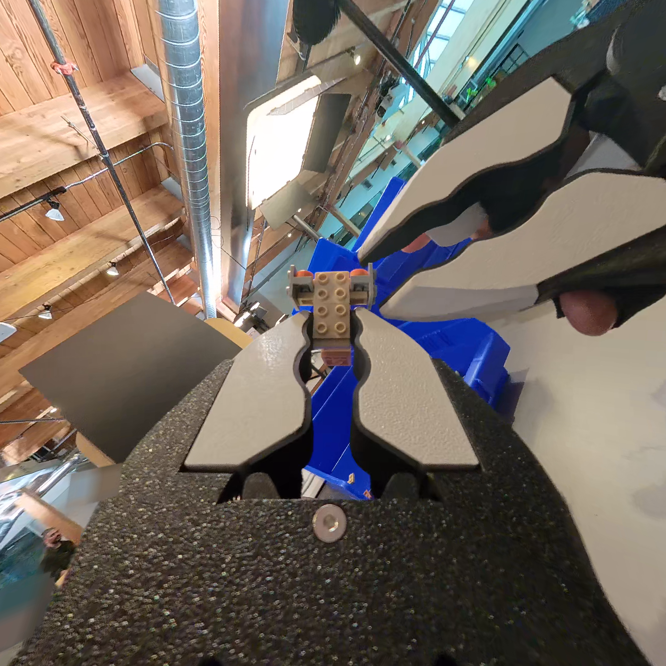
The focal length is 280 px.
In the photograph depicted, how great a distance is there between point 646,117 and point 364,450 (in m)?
0.133

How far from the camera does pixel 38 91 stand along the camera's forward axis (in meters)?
1.936

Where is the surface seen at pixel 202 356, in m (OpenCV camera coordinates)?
(-0.279, 0.050, 0.595)

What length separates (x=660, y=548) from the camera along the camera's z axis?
137 millimetres

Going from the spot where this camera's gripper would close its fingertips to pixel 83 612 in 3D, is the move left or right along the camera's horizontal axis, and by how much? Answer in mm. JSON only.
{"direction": "left", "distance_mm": 37}

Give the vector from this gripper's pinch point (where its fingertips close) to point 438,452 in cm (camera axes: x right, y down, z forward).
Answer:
(2.5, 3.7, -7.9)

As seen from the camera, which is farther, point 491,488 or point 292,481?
point 292,481

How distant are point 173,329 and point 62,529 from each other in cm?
595.7

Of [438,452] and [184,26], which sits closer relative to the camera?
[438,452]

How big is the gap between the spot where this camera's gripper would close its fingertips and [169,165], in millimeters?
4198

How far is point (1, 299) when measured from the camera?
2.597 m

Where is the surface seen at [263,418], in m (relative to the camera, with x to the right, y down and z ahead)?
(-0.018, 0.023, 0.074)

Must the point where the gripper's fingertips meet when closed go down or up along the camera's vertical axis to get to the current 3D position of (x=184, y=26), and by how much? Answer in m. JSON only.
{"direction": "up", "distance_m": 1.707}

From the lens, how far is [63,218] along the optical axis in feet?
9.061

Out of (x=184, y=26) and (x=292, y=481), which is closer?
(x=292, y=481)

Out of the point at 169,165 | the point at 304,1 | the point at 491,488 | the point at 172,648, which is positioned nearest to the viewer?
the point at 172,648

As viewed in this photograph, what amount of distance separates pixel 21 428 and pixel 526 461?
20.682ft

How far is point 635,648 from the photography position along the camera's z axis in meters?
0.040

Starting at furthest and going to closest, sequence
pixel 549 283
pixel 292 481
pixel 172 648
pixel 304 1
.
pixel 304 1 > pixel 292 481 > pixel 549 283 > pixel 172 648

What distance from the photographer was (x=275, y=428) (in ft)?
0.233

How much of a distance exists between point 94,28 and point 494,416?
329.0cm

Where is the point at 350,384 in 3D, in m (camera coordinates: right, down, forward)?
(0.032, 0.095, 0.519)

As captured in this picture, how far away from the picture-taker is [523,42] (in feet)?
14.628

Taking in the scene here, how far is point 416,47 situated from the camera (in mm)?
4733

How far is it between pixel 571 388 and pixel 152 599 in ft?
0.979

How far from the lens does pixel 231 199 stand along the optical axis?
354.8 cm

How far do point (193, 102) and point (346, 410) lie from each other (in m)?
2.488
